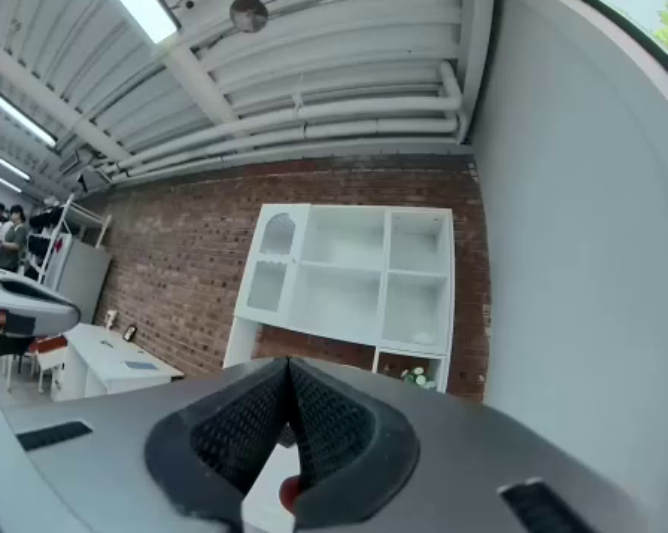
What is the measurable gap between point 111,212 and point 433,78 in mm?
4055

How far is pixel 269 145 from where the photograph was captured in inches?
63.12

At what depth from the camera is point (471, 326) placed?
1.145 m

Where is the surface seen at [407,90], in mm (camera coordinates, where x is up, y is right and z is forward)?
(1229, 573, 1338)

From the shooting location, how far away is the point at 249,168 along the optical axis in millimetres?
1781

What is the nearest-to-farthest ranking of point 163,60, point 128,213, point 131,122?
point 163,60
point 131,122
point 128,213

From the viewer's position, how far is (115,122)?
5.088ft

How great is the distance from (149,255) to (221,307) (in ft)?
3.683

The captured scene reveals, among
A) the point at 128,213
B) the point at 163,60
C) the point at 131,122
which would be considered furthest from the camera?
the point at 128,213

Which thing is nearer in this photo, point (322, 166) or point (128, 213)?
point (322, 166)

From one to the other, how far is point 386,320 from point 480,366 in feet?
1.865

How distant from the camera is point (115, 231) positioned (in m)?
2.044

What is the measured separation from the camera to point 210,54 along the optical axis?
3.515ft

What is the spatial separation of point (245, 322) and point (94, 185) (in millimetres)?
3912

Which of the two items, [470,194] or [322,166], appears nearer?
[470,194]

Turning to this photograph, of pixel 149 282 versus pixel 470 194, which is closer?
pixel 470 194

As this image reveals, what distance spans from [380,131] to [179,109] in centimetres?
188.1

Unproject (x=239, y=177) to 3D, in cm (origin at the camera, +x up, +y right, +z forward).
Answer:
(78.9, -82.1, 178.2)

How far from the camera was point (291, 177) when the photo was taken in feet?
5.430

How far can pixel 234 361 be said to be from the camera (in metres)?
1.073

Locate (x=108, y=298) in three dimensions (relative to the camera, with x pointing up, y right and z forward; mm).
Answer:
(-408, -2436, 1727)

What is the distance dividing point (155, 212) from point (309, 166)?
177.4 cm

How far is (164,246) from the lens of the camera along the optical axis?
68.52 inches
